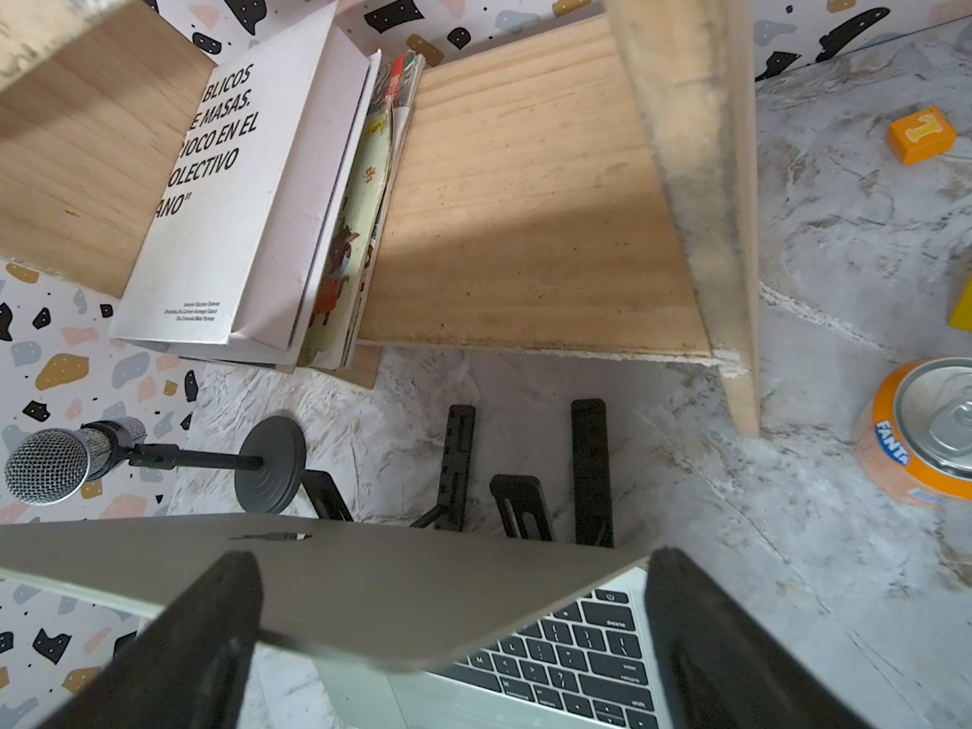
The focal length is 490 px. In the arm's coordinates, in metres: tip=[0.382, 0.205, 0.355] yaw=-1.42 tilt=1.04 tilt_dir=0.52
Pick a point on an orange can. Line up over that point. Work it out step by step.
Orange can: at (958, 437)
Going straight down, the gripper lands at: (705, 567)
Offset right in the picture: about 0.135 m
Offset up in the picture: about 0.053 m
Picture right, in the arm's axes = (cos(yaw), sin(yaw)) = (cos(-1.42), sin(-1.42)) = (0.150, -0.989)
Picture up, in the arm's axes = (-sin(yaw), cos(yaw)) = (0.989, 0.150)
Move = offset right * picture right + offset up * picture up = 0.135 * (0.150, -0.989) + 0.053 * (0.989, 0.150) = (0.073, -0.126) m
New position = tip + move = (0.382, 0.205) + (0.073, -0.126) = (0.455, 0.079) m
Distance to move = sqrt(0.073^2 + (-0.126)^2) = 0.146 m
Lined up before moving (within 0.02 m)? 0.146 >= 0.02, so no
